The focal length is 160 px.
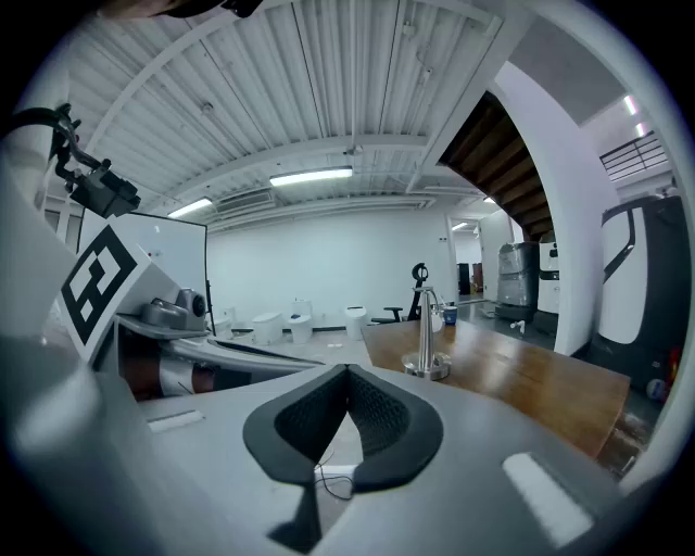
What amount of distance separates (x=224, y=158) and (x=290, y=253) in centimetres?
197.0

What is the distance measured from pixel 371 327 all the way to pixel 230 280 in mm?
3501

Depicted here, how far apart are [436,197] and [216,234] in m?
4.78

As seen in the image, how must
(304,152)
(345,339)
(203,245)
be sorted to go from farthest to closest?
(345,339) > (304,152) > (203,245)

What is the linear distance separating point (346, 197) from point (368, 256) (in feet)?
4.09

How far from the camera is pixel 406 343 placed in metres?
0.64

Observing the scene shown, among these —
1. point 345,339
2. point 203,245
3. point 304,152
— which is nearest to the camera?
point 203,245

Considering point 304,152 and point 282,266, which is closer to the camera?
point 304,152

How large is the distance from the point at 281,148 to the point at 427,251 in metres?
3.05

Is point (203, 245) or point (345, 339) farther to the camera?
point (345, 339)

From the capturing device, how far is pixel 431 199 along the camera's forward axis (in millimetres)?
2690

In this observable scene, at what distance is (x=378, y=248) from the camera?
3117 millimetres

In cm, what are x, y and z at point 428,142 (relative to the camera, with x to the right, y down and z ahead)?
(97.2, -166.8, 152.3)

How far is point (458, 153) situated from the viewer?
159.1 cm

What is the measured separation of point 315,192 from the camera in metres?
2.80

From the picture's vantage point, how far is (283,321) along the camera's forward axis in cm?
311.3

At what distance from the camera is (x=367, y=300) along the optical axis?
311.7 cm

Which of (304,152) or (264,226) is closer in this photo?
(304,152)

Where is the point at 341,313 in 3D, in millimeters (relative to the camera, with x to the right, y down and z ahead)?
(-129, 639, 3117)

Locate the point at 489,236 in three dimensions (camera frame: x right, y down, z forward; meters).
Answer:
(3.055, -0.956, 2.844)

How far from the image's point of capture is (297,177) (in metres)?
1.89

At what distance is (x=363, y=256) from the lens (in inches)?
122.66

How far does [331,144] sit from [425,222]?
237.7 centimetres
